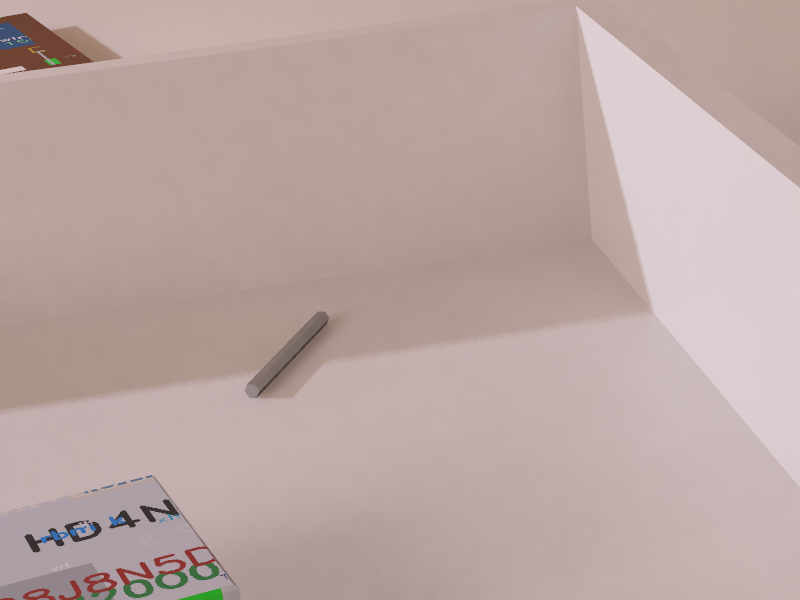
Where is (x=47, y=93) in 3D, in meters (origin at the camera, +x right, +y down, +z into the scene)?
(-0.100, -0.058, 0.602)

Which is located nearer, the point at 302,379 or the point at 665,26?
the point at 302,379

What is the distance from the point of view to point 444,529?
47.1 centimetres

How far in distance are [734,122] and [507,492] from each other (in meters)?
0.10

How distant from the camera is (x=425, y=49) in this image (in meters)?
0.62

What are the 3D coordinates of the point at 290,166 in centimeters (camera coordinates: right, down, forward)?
(-3.2, -3.9, 62.1)

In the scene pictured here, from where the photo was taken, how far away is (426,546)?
0.46 meters

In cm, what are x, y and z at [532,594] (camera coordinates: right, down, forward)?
(2.7, 6.1, 43.9)

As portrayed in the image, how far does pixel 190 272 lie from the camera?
626 mm

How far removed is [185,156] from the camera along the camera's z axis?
614 mm

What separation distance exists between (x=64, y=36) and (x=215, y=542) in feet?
1.85

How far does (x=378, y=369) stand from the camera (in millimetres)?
562

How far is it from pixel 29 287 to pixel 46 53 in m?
0.32

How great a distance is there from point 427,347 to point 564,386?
4.9cm

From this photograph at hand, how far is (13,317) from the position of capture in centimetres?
62.2

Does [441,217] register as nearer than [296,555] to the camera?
No

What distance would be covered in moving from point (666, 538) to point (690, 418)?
0.206 ft

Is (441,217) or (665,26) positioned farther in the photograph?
(665,26)

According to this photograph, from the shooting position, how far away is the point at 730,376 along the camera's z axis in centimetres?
51.6

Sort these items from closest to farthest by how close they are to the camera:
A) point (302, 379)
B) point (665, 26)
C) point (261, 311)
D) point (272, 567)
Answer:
point (272, 567) < point (302, 379) < point (261, 311) < point (665, 26)

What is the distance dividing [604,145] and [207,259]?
4.76 inches

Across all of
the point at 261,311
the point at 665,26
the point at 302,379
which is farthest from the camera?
the point at 665,26

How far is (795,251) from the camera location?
452 millimetres
